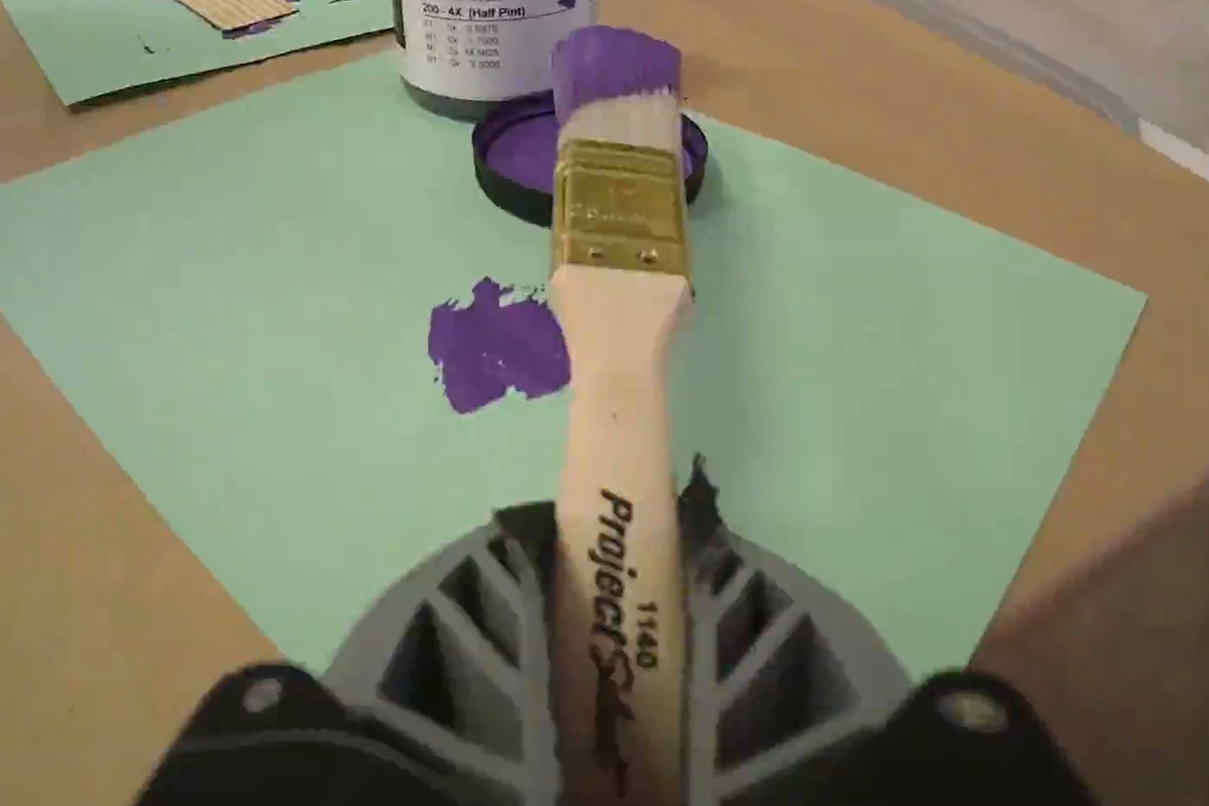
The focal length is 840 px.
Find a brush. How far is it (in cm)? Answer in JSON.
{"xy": [618, 291], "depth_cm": 14.6}
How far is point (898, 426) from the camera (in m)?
0.185
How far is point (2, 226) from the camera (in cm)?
22.3
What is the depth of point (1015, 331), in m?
0.213
